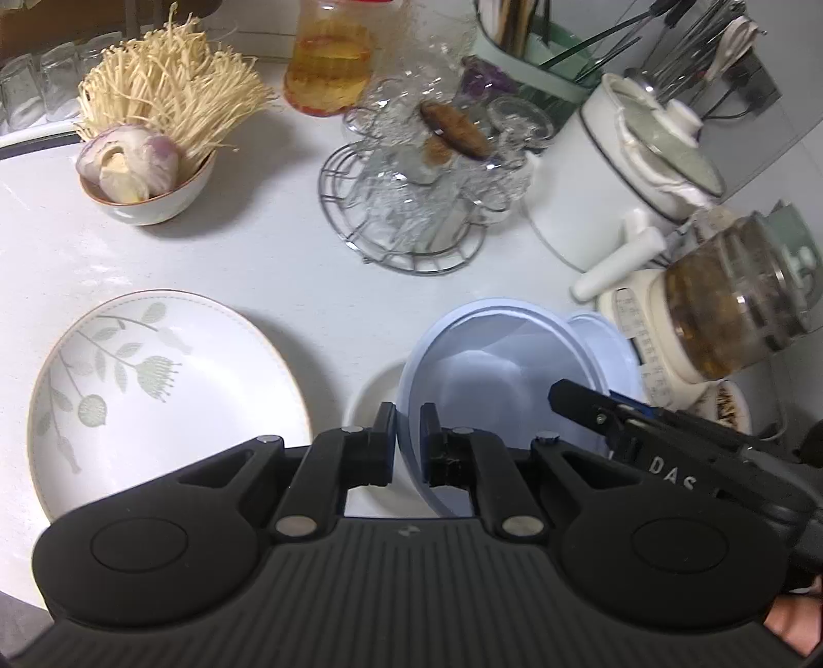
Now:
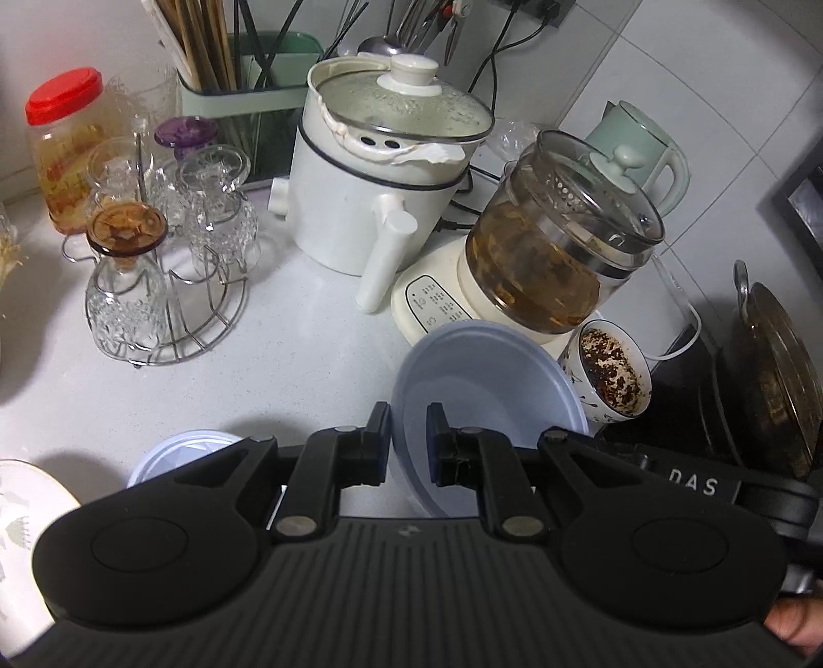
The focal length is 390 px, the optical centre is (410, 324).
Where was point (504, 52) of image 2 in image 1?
[711, 121]
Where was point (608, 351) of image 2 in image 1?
[725, 412]
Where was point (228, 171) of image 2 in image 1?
[534, 129]
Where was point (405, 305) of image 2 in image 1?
[613, 307]
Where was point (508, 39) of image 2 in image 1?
[717, 111]
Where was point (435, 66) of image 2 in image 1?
[700, 124]
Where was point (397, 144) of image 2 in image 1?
[669, 176]
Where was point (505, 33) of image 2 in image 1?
[718, 106]
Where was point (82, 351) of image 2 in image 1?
[303, 223]
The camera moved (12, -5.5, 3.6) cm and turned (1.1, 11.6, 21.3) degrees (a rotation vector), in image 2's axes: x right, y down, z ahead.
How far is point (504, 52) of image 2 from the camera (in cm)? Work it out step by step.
Match in image 1: (711, 121)
Lens distortion: too large to triangulate
Depth ~ 54.9 cm
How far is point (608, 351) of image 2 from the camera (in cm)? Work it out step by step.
Match in image 1: (725, 412)
Lens distortion: too large to triangulate
Depth ~ 44.1 cm
